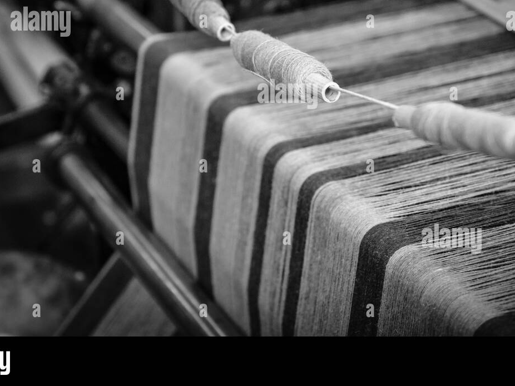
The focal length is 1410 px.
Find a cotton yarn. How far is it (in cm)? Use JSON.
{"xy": [283, 65], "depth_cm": 95.1}
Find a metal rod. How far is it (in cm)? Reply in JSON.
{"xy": [145, 252], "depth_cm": 124.8}
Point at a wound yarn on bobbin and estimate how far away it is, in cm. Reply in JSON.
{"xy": [475, 130], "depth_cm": 87.8}
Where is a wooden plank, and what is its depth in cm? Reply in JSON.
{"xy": [504, 3], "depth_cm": 127.8}
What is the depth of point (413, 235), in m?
0.976
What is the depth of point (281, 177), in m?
1.074
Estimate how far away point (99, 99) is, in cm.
143.9
